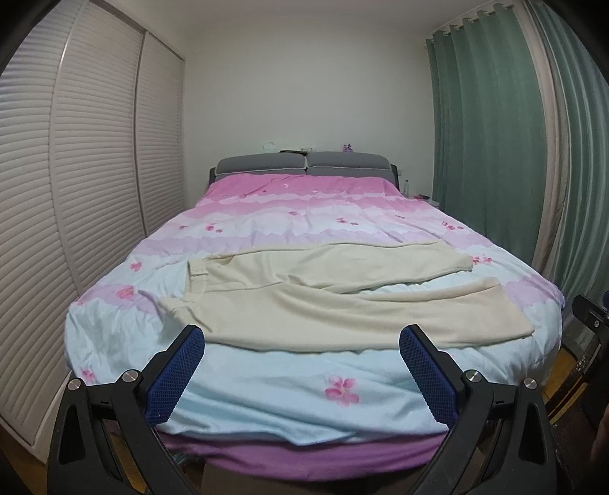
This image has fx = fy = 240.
which nearer the spot at (x=357, y=367) or the spot at (x=497, y=217): spot at (x=357, y=367)
more distant of the spot at (x=254, y=357) / the spot at (x=229, y=387): spot at (x=254, y=357)
the spot at (x=339, y=365) camera distance (centimetres): 35.4
3D dist the spot at (x=497, y=217) to the spot at (x=339, y=365) (centimetres): 200.6
the spot at (x=379, y=361) depth value (centimetres): 35.7
distance from the spot at (x=357, y=367) to the spot at (x=379, y=361) (centimetres): 4.3
the spot at (x=330, y=354) depth from viewpoint (centimetres): 38.4
